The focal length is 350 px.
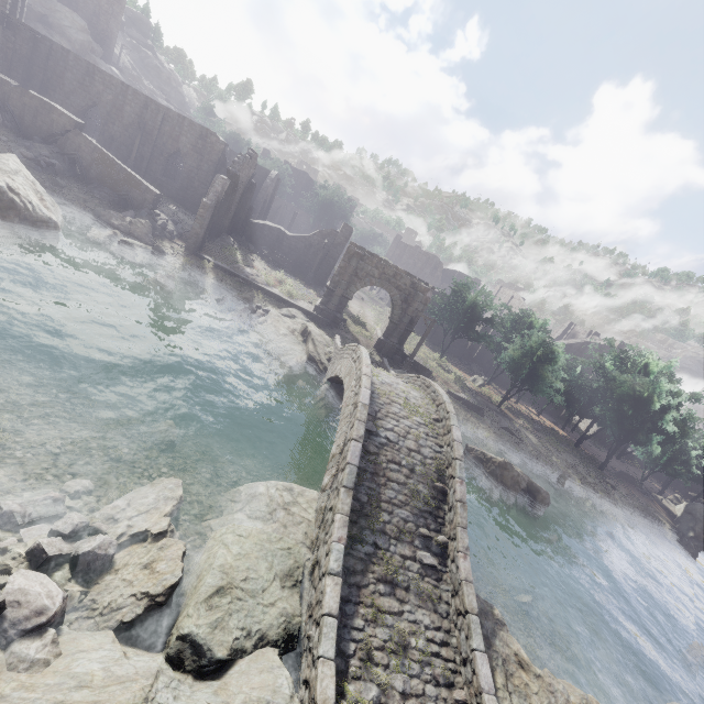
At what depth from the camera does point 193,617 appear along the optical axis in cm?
617

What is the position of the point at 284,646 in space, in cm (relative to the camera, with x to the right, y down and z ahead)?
(-132, 576, 689)

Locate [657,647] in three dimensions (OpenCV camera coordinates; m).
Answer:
(15.14, 14.64, 17.45)

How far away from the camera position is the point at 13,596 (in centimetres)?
555

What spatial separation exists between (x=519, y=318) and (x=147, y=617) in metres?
40.5

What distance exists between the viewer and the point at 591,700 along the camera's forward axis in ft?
29.6

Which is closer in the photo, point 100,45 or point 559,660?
point 559,660

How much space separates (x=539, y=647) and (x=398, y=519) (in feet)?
25.9

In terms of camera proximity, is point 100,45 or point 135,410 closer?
point 135,410

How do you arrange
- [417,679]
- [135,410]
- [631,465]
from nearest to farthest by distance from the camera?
[417,679], [135,410], [631,465]

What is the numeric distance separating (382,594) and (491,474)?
565 inches

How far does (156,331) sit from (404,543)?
604 inches

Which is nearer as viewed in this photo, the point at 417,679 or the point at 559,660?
the point at 417,679

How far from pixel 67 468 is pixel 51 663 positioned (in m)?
4.91

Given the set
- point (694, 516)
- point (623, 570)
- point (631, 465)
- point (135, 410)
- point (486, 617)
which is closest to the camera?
point (486, 617)

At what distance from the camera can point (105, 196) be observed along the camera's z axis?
965 inches

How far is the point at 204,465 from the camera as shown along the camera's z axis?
1151cm

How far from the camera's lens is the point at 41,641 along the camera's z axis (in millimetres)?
5266

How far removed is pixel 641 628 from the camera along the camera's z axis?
715 inches

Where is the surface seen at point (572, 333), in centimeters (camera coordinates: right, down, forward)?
(3618, -298, 5775)

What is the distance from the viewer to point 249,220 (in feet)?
116

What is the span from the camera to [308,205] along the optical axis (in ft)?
216

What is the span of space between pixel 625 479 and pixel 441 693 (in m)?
42.9
